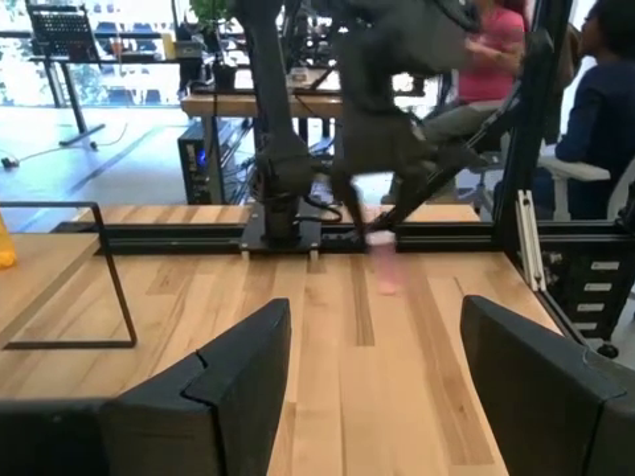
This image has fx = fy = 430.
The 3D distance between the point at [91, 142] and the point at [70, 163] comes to 0.52 m.
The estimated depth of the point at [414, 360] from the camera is 0.48 m.
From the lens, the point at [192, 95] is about 1.94 m away.
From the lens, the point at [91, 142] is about 3.91 m away.
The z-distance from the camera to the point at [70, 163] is 3.47 m.
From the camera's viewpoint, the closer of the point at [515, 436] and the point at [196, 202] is the point at [515, 436].
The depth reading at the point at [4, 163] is 3.40 m.
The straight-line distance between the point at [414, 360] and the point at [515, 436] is 0.42 m.
